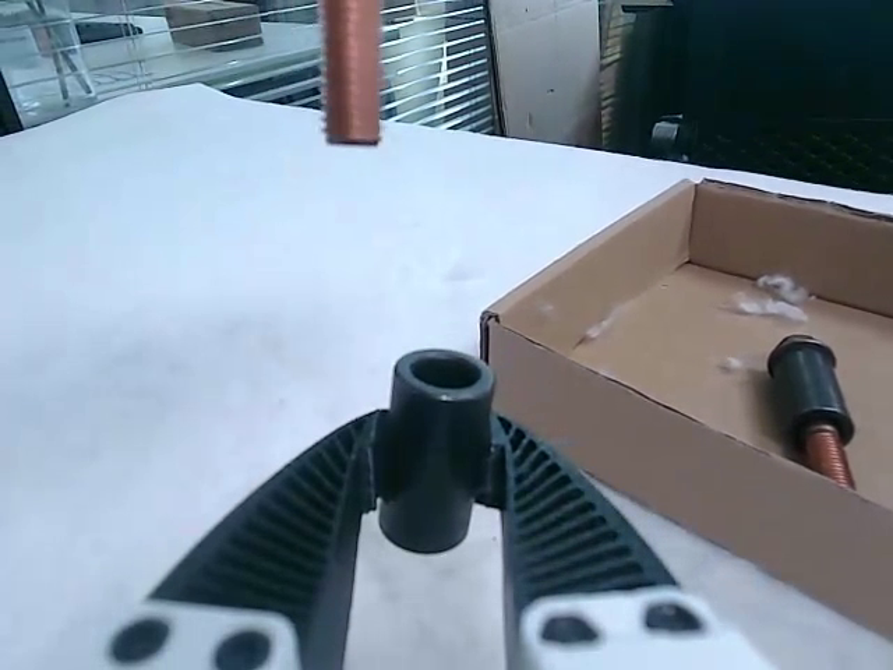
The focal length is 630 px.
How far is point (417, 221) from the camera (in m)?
0.363
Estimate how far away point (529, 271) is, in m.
0.308
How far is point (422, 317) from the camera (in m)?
0.275
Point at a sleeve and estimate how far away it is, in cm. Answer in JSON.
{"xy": [438, 419], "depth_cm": 11.4}
